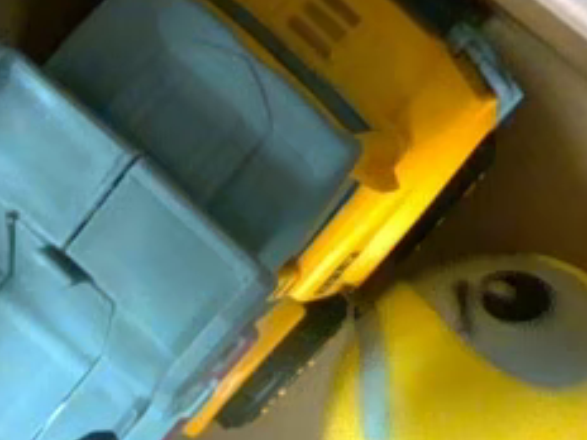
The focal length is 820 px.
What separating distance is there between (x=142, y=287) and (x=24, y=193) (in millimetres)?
19

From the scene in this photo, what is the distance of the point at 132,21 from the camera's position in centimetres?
11.1

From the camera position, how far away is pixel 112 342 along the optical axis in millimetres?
115

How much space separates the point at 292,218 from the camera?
10.6 cm

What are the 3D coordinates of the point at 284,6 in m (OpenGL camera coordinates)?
(-0.001, 0.031, -0.121)

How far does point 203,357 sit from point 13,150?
3.5cm

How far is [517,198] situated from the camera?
0.537ft

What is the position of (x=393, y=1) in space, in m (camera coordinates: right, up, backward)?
(0.016, 0.034, -0.127)

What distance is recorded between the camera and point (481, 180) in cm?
16.5

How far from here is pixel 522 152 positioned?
0.531 feet

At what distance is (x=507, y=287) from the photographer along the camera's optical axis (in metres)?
0.127

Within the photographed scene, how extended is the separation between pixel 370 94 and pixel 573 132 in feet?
0.193

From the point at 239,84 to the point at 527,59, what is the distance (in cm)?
7.5

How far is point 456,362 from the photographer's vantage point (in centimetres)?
12.0

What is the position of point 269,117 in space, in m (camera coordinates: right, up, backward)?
(-0.003, 0.013, -0.107)

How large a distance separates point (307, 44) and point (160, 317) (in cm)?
4.4

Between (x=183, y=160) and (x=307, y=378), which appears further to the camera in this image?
(x=307, y=378)

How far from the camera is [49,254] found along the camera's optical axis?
0.112 metres

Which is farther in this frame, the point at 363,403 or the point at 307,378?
the point at 307,378
